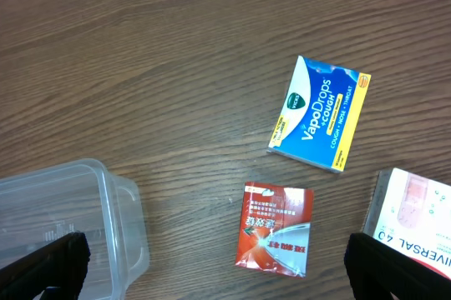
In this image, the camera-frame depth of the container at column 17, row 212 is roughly 34.8 cm.
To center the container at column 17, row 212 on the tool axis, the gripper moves 25.4 cm to the left and 14.8 cm down.
